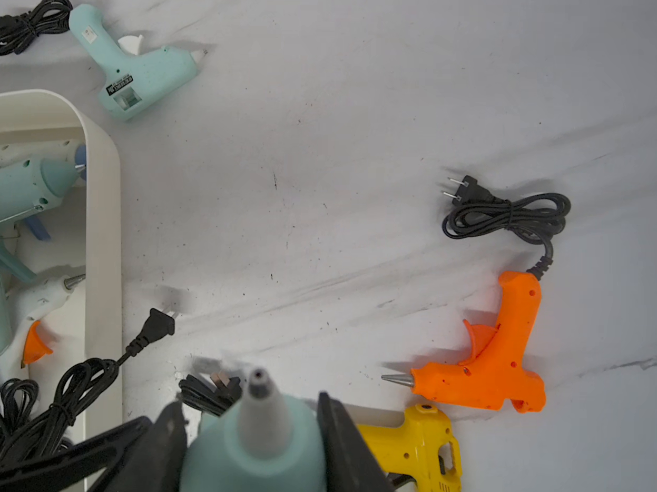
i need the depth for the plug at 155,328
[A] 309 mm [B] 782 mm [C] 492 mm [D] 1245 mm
A
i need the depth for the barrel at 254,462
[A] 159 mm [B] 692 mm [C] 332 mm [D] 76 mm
D
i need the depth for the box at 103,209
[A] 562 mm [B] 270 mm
B
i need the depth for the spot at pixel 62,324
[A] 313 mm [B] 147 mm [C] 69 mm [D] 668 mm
A
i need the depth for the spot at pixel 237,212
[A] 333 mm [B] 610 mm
A
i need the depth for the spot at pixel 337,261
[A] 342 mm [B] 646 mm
A
